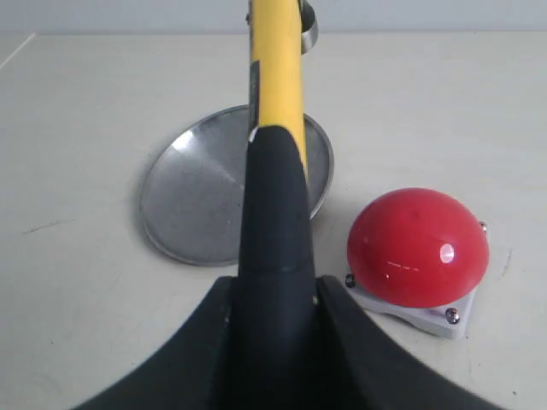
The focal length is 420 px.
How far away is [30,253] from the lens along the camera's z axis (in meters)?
0.457

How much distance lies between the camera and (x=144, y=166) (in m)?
0.494

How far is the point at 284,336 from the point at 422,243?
0.645 ft

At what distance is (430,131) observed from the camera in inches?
16.07

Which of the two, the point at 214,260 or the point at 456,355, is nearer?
the point at 456,355

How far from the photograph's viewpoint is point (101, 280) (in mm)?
406

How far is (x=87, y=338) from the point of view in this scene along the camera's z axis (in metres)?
0.371

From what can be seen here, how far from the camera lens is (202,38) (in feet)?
2.093

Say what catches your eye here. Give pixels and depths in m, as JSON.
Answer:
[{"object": "plate", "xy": [201, 196], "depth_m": 0.432}, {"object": "hammer", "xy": [275, 171], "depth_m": 0.108}, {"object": "red button", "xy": [417, 248], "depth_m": 0.264}]

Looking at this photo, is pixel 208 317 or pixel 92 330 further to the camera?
pixel 92 330

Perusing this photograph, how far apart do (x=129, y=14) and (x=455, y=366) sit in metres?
0.651

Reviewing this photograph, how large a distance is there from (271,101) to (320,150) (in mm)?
298

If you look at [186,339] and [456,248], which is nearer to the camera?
[186,339]

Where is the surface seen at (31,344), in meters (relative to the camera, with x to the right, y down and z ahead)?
(-0.217, 0.141, 0.383)

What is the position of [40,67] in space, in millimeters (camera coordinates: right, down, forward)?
(-396, -208, 728)

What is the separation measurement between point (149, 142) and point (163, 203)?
121 millimetres

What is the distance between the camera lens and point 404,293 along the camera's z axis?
268 mm

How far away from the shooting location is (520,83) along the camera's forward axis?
41.4 centimetres
